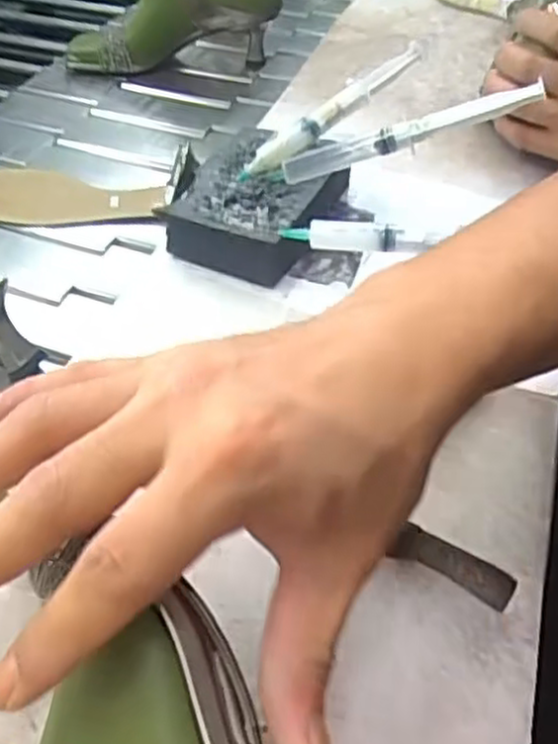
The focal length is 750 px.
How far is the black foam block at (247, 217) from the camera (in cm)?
49.6
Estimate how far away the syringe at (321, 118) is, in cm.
49.5
